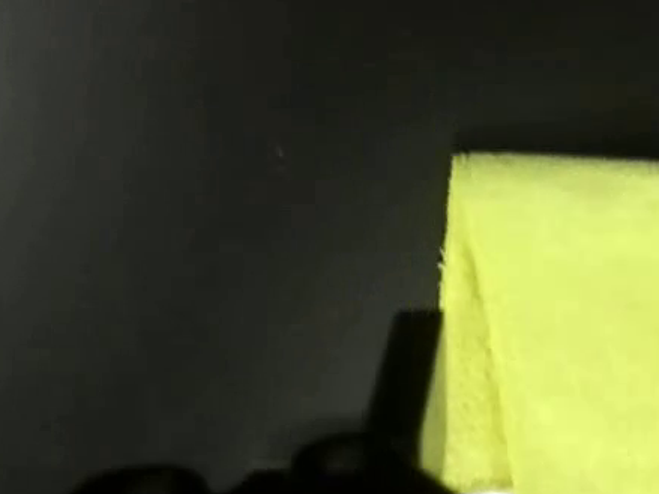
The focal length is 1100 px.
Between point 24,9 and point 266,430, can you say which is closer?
point 24,9

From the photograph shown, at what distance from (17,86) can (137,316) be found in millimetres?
75

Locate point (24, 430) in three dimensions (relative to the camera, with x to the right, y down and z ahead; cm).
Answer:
(-9.2, 5.6, 36.9)

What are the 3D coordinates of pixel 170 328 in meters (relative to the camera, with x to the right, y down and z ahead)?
(-0.046, 0.024, 0.349)

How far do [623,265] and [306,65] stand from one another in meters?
0.109

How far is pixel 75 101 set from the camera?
1.063ft

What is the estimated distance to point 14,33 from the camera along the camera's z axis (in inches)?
12.54

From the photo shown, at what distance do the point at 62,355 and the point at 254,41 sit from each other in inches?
4.59

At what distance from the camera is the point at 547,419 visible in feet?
1.125

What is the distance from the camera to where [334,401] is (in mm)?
352

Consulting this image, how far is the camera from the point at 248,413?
1.170ft

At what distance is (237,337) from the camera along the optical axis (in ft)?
1.137

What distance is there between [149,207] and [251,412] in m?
0.072

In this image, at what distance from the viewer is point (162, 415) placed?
0.361 meters

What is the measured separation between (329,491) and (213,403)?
9.73 inches

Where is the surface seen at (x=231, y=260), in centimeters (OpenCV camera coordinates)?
(-2.8, 0.4, 33.7)

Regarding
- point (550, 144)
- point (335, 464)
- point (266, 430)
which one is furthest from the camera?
point (266, 430)

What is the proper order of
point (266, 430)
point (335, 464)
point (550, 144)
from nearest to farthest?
point (335, 464)
point (550, 144)
point (266, 430)

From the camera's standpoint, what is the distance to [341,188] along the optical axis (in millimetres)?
324

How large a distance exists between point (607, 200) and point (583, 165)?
0.012 metres

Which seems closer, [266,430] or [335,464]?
[335,464]

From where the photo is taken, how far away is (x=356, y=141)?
1.043ft

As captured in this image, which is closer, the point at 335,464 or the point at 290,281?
the point at 335,464
